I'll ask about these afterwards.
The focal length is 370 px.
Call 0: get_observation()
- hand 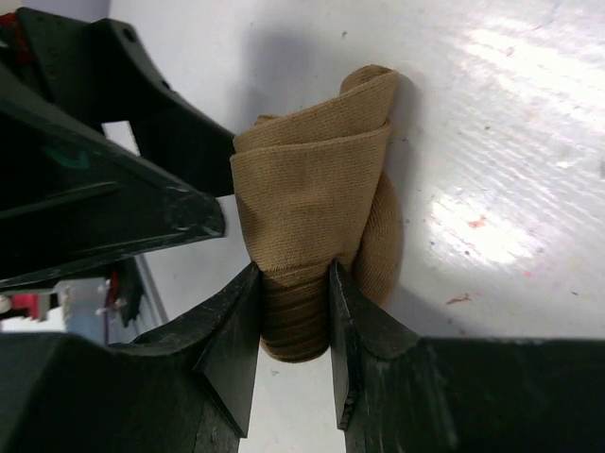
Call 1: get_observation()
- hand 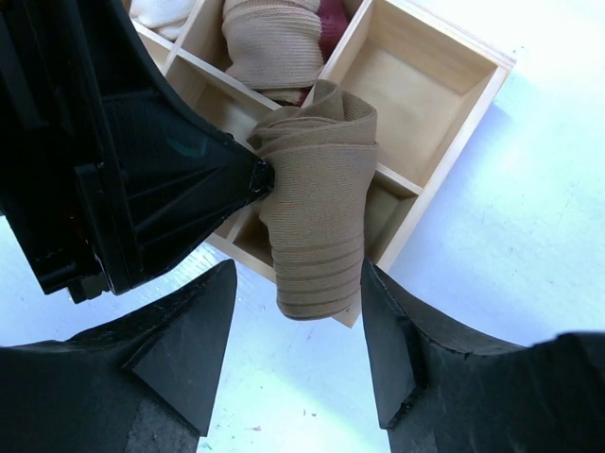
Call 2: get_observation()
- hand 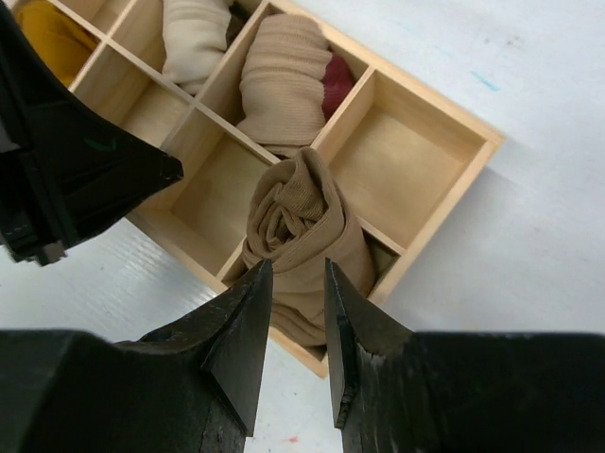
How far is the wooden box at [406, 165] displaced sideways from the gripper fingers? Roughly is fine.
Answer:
right by 7 cm
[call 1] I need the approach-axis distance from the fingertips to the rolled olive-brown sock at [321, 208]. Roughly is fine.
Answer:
3 cm
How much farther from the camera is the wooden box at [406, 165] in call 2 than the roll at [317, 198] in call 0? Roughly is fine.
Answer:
12 cm
